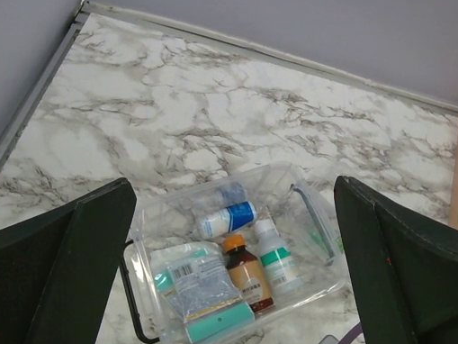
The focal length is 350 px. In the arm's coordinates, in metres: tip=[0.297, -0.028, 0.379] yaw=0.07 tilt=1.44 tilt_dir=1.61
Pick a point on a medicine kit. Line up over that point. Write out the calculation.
Medicine kit: pixel (186, 302)
Spot straight below the gripper: (173, 299)
Gap right in the image ≈ 0.015 m
Gap up in the image ≈ -0.004 m
Image right, in the arm's axes = (cos(yaw), sin(yaw)) = (cos(0.07), sin(0.07)) = (0.998, 0.070)
Image up, in the arm's axes = (-sin(yaw), cos(yaw)) = (-0.070, 0.998)
Move = gap right * image right + gap up * image up = 0.015 * (0.998, 0.070) + (-0.004) * (-0.070, 0.998) = (0.015, -0.003) m
Target = tip + move = (0.297, -0.028) + (0.015, -0.003) = (0.312, -0.031) m
Length of the move = sqrt(0.015^2 + (-0.003)^2) = 0.015 m
Lined up before the move (within 0.02 m)? 0.015 < 0.02, so yes
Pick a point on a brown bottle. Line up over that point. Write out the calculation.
Brown bottle: pixel (244, 267)
Spot straight below the gripper: (173, 299)
Gap right in the image ≈ 0.084 m
Gap up in the image ≈ 0.040 m
Image right, in the arm's axes = (cos(yaw), sin(yaw)) = (cos(0.07), sin(0.07)) = (0.998, 0.070)
Image up, in the arm's axes = (-sin(yaw), cos(yaw)) = (-0.070, 0.998)
Move = gap right * image right + gap up * image up = 0.084 * (0.998, 0.070) + 0.040 * (-0.070, 0.998) = (0.081, 0.046) m
Target = tip + move = (0.297, -0.028) + (0.081, 0.046) = (0.378, 0.018) m
Length of the move = sqrt(0.081^2 + 0.046^2) = 0.093 m
Lined up before the move (within 0.02 m)? 0.093 >= 0.02, so no
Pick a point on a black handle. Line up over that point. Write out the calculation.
Black handle: pixel (138, 322)
Spot straight below the gripper: (173, 299)
Gap right in the image ≈ -0.037 m
Gap up in the image ≈ -0.028 m
Image right, in the arm's axes = (cos(yaw), sin(yaw)) = (cos(0.07), sin(0.07)) = (0.998, 0.070)
Image up, in the arm's axes = (-sin(yaw), cos(yaw)) = (-0.070, 0.998)
Move = gap right * image right + gap up * image up = -0.037 * (0.998, 0.070) + (-0.028) * (-0.070, 0.998) = (-0.035, -0.031) m
Target = tip + move = (0.297, -0.028) + (-0.035, -0.031) = (0.262, -0.059) m
Length of the move = sqrt((-0.035)^2 + (-0.031)^2) = 0.047 m
Lined up before the move (within 0.02 m)? 0.047 >= 0.02, so no
